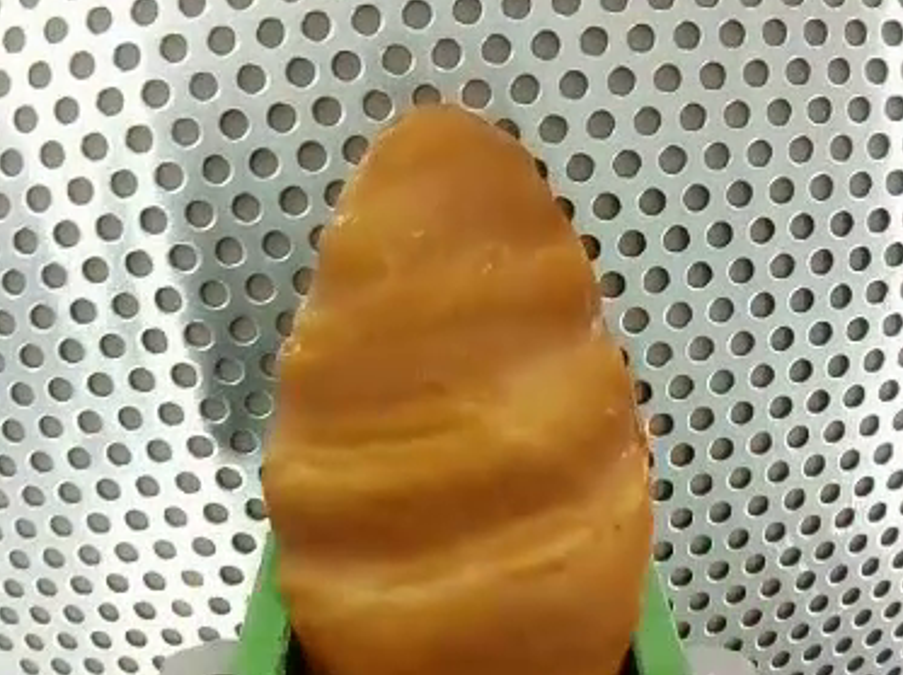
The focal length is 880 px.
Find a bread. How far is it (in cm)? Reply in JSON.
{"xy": [458, 472], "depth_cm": 10.7}
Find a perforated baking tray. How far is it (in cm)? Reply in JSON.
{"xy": [64, 20], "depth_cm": 13.1}
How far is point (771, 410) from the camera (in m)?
0.162
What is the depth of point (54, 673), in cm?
16.9
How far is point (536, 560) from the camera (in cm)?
10.7
